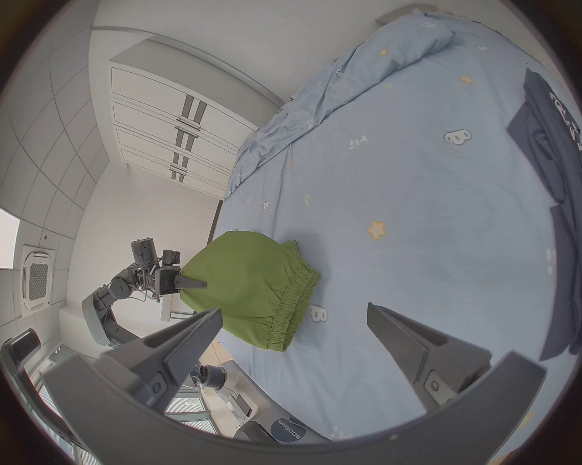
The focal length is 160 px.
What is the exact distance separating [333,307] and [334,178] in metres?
0.296

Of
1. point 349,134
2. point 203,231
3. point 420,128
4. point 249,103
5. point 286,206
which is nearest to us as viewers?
point 420,128

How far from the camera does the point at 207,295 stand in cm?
27.8

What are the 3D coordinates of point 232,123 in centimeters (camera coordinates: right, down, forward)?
(-48.3, -91.8, 109.7)

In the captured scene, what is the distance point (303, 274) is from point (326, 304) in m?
0.076

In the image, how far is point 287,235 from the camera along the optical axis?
452mm

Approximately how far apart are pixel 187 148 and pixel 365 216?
6.071ft

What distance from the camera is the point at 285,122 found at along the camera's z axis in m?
0.614

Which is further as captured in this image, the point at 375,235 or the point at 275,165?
the point at 275,165

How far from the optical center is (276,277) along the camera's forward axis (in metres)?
0.294

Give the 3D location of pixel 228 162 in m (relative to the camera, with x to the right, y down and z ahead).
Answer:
(-0.681, -0.783, 1.578)

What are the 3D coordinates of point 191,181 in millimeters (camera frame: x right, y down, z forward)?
(-1403, -747, 1948)

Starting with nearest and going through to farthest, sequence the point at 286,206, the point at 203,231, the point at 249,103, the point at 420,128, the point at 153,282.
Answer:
the point at 420,128, the point at 153,282, the point at 286,206, the point at 249,103, the point at 203,231

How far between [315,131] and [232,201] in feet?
2.521

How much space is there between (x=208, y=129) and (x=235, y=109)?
0.329m

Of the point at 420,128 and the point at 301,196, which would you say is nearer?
the point at 420,128

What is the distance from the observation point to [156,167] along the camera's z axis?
65.15 inches

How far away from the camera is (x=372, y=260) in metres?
0.247

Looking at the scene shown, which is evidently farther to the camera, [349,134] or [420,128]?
[349,134]

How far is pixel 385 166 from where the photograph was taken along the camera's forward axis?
273 mm

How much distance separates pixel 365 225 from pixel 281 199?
1.085 feet

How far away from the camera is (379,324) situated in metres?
0.073

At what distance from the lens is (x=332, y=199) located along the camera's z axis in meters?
0.361
